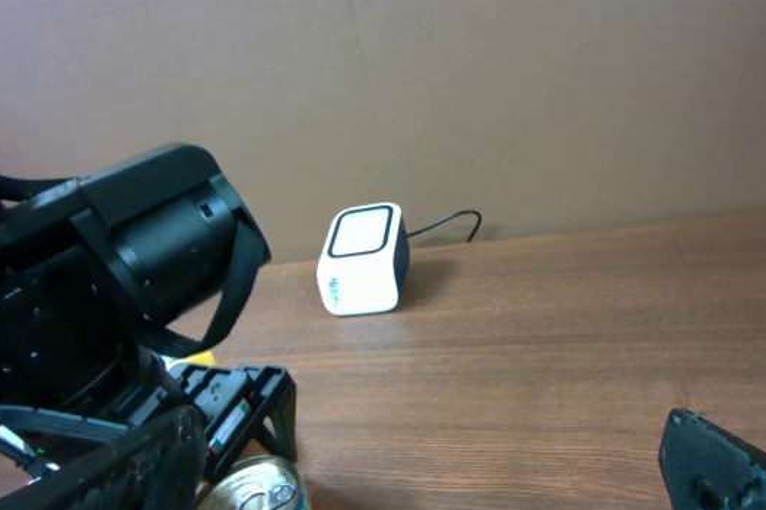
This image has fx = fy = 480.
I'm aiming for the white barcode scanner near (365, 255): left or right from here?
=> left
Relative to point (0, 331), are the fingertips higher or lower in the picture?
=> lower
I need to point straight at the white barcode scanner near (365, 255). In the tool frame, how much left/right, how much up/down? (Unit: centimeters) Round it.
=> left: 8 centimeters and down: 14 centimeters
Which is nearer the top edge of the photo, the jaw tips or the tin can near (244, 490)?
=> the jaw tips
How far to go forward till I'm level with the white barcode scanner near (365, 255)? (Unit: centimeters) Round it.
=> roughly 40 centimeters
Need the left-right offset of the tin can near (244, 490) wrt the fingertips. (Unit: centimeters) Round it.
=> left: 10 centimeters
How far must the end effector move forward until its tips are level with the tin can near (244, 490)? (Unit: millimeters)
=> roughly 97 millimeters
